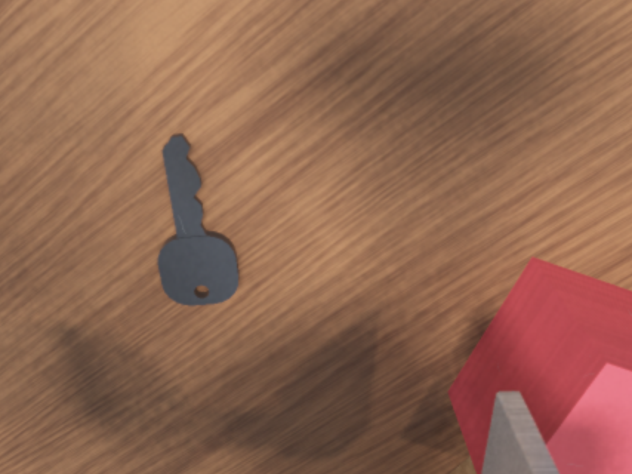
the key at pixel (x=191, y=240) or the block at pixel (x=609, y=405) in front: The block
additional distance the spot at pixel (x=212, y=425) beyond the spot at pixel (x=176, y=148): 43 millimeters
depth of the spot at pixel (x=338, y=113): 165 millimeters
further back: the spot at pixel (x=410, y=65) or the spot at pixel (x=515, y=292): The spot at pixel (x=515, y=292)
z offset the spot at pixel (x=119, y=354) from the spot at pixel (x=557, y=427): 39 millimeters
